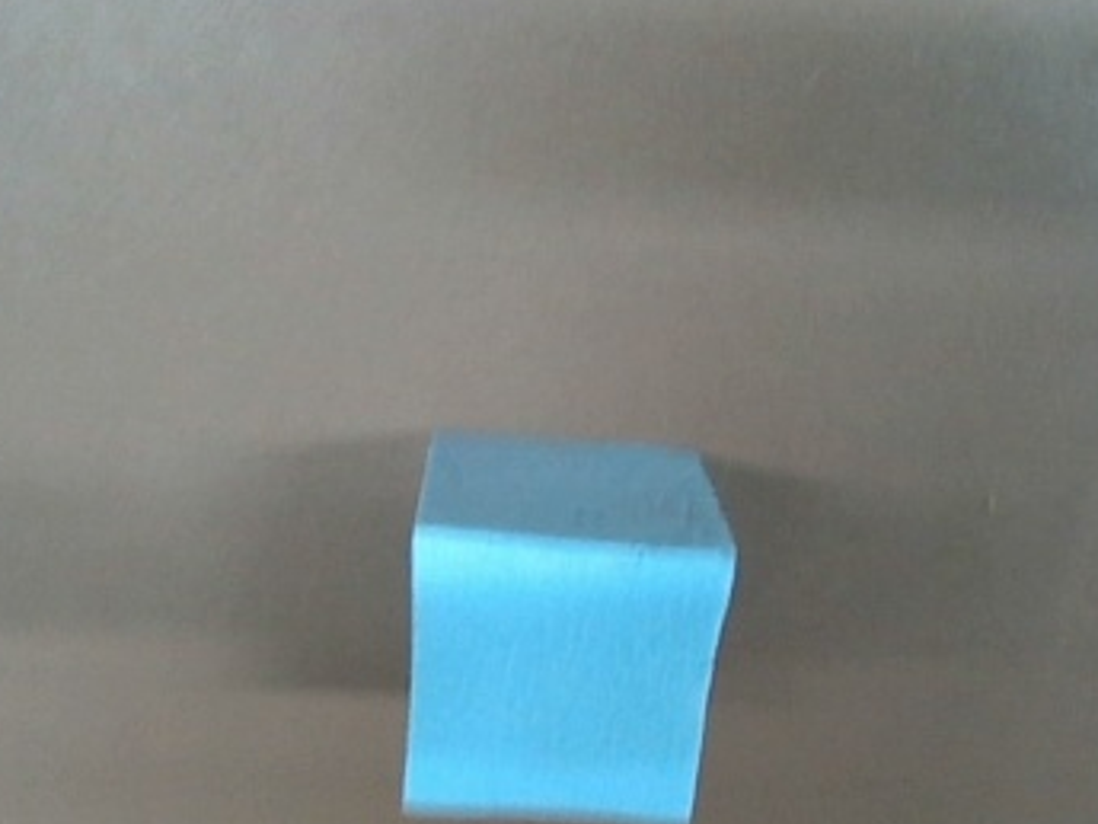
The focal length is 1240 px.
| grip width for the blue block | 5.5 centimeters |
